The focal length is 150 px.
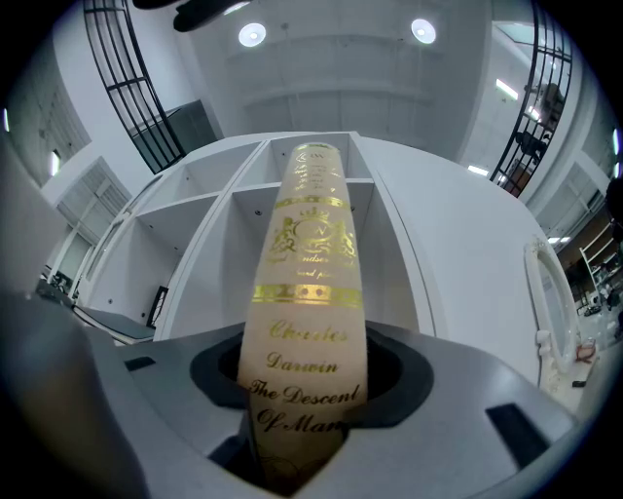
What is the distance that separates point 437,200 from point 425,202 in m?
0.080

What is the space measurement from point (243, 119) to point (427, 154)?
14.153 ft

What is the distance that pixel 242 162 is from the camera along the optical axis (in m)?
0.494

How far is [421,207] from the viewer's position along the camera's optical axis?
51.2 centimetres

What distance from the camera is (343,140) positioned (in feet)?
1.361

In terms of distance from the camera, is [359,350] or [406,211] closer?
[359,350]

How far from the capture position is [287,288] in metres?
0.068

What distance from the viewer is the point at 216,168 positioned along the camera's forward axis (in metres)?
0.507

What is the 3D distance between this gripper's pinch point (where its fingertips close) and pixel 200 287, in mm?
161

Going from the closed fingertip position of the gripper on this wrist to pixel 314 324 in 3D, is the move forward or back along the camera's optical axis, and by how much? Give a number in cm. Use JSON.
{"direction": "back", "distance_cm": 4.5}

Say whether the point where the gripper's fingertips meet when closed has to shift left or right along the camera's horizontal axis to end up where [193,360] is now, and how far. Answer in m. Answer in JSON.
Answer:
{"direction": "left", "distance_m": 0.047}

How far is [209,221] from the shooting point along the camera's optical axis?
0.211 meters

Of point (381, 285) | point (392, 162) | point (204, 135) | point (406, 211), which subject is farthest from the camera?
point (204, 135)

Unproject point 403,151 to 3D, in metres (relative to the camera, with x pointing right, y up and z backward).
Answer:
(0.707, 0.726, -0.907)

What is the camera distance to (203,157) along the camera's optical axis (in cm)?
46.8

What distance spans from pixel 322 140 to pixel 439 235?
51.5 cm

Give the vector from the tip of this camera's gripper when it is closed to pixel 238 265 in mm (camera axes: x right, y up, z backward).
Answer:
(-137, 15, -162)

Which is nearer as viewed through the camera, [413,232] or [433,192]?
[413,232]

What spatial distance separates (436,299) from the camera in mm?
111

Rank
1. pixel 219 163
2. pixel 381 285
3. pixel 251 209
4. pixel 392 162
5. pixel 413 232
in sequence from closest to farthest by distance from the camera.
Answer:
pixel 413 232 → pixel 381 285 → pixel 251 209 → pixel 219 163 → pixel 392 162

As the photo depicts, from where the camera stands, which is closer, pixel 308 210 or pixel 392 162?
pixel 308 210

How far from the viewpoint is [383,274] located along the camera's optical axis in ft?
0.649

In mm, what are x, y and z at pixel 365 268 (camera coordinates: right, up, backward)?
(115, -48, -300)

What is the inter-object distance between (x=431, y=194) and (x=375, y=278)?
0.639 meters

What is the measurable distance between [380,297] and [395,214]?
0.124 metres

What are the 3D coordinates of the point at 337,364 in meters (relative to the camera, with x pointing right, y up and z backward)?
(0.012, -0.055, -0.057)

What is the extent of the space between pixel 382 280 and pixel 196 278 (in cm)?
26.2
